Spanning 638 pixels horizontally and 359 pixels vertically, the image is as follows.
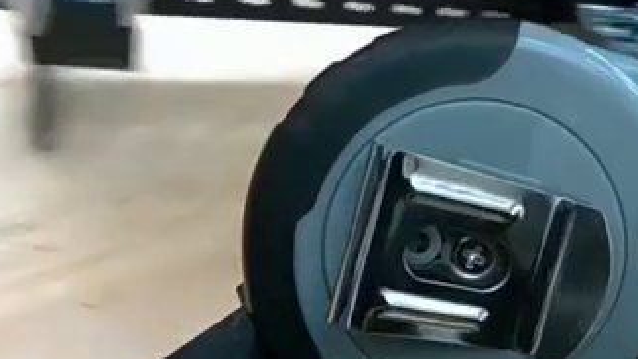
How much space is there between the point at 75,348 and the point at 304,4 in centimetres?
18.3

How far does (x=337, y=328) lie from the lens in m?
0.08

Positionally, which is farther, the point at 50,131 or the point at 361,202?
the point at 50,131

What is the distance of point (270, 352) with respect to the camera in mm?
85

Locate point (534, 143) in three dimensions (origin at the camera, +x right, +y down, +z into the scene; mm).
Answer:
(27, -5, 79)

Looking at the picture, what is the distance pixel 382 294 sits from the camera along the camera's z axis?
0.265 feet

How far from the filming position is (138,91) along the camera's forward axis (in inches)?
12.25

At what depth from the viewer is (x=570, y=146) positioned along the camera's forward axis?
7.8 centimetres

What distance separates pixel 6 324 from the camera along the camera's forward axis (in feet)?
0.81

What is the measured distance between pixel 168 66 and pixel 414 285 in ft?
0.87

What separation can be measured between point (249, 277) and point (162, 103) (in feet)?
0.77

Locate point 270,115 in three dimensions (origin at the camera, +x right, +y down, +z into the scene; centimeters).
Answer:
(-2.2, -3.1, 31.8)

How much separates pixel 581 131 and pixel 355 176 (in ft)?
0.10

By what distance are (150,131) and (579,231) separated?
0.25m

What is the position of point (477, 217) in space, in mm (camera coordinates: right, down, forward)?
(20, 5, 79)

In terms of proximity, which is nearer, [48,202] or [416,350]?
[416,350]

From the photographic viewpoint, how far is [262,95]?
0.32 meters

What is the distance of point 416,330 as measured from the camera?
0.08 metres

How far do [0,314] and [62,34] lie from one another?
10.5 centimetres

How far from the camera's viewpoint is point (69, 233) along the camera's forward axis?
26.8 cm
